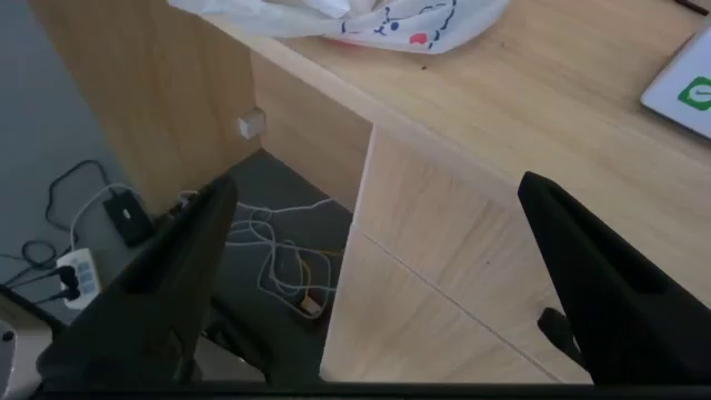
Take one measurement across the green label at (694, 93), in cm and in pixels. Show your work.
Actual span ≈ 1.6 cm
Opposite edges: (694, 79), (694, 107)
Span in the image = 107 − 79 = 28 px
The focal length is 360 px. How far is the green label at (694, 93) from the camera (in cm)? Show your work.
Depth = focal length × actual span ÷ span in the image = 360 × 1.6 ÷ 28 = 20.6 cm
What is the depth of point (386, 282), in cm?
35.5
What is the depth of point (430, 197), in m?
0.228
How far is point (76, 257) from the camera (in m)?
1.149
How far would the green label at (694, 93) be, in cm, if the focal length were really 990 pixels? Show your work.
Depth = focal length × actual span ÷ span in the image = 990 × 1.6 ÷ 28 = 56.6 cm
